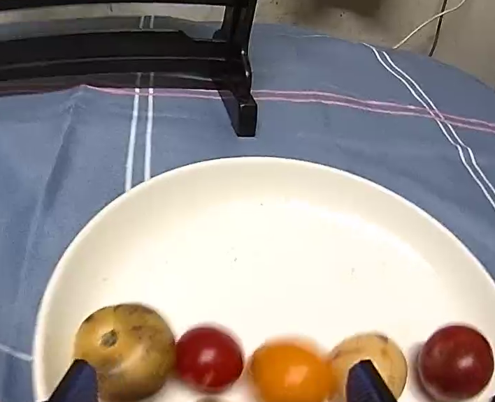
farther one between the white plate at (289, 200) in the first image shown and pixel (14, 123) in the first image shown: Pixel (14, 123) in the first image shown.
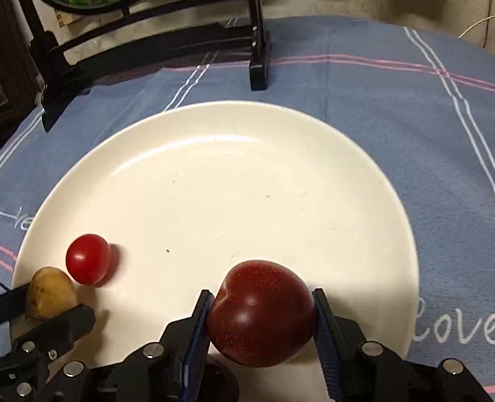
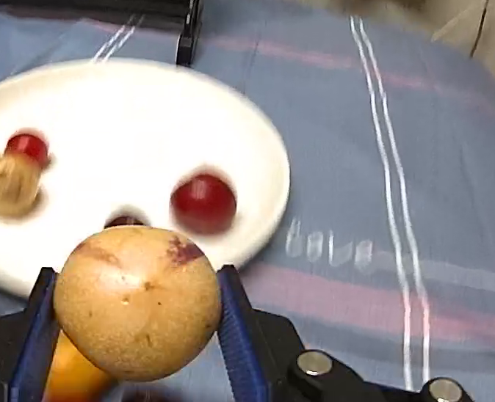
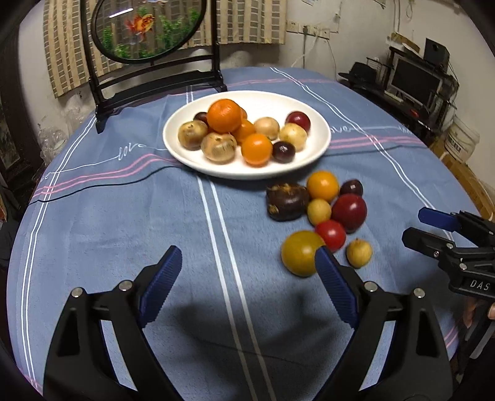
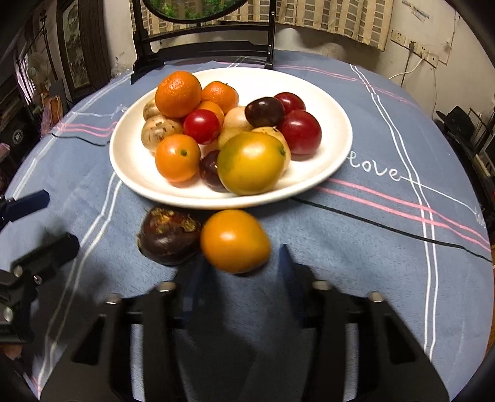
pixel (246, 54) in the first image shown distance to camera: 373 mm.
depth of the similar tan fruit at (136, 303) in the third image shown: 93 mm.
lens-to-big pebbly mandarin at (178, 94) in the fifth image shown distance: 138 mm.
